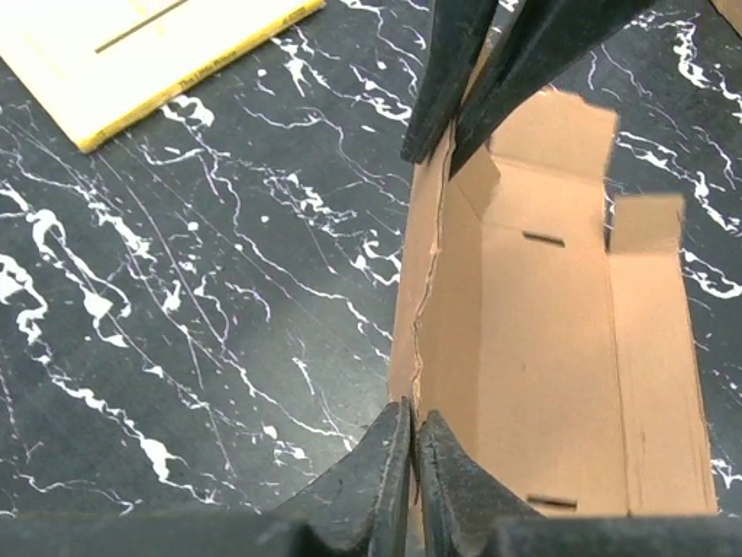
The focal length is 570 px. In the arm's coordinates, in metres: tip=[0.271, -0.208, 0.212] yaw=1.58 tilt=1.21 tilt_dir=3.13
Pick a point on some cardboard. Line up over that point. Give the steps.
Cardboard: at (545, 340)
Where the gripper would land: (398, 492)
Error right in the image ≈ 0.087 m
Error up in the image ≈ 0.089 m
Image right, in the arm's axes = (cos(yaw), sin(yaw)) = (cos(1.58), sin(1.58)) = (-0.009, 1.000)
Image up, in the arm's axes = (-sin(yaw), cos(yaw)) = (-1.000, -0.009)
Move = error right · image right + error up · image up = 0.087 · (-0.009, 1.000) + 0.089 · (-1.000, -0.009) = (-0.090, 0.086) m
Goal = tip + move = (0.271, -0.208) + (-0.090, 0.086) = (0.181, -0.122) m
Distance to move = √((-0.090)² + 0.086²) = 0.124 m
Lined up before the move (within 0.02 m)? 0.124 ≥ 0.02, so no
